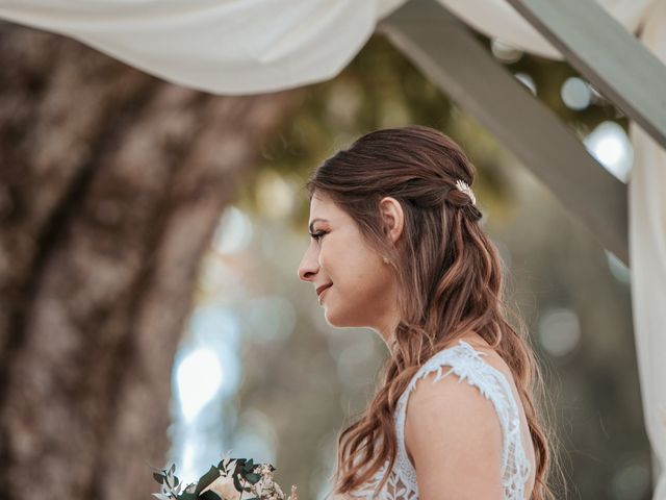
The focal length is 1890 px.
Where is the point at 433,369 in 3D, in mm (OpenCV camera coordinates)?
(189, 224, 3567)

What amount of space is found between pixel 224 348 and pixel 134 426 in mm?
23475

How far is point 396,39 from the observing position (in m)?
5.95

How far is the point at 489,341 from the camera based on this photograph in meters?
3.94

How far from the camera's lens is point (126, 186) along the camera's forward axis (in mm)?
8404

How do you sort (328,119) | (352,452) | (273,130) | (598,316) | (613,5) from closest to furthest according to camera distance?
(352,452)
(613,5)
(273,130)
(328,119)
(598,316)

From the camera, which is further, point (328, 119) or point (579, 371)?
point (579, 371)

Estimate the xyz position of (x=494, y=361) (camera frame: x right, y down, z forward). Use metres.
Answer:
(0.31, 0.22, 3.68)

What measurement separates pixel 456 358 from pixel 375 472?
0.33 metres

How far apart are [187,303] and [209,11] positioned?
4.05 meters

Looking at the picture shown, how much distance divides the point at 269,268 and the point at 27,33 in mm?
23419

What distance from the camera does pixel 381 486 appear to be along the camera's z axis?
370 cm

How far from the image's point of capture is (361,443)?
3976mm

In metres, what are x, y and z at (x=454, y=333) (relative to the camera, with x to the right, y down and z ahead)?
(0.24, 0.17, 3.80)

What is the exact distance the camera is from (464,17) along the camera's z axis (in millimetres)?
5778

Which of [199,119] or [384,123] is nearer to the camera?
[199,119]

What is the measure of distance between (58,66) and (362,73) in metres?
3.77

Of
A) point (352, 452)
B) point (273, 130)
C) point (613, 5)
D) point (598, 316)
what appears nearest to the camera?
point (352, 452)

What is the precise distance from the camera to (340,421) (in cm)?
2745

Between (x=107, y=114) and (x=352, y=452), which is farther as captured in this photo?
(x=107, y=114)

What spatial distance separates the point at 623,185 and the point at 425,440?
2.40 m

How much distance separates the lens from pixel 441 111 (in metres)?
11.9

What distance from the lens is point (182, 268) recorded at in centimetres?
904
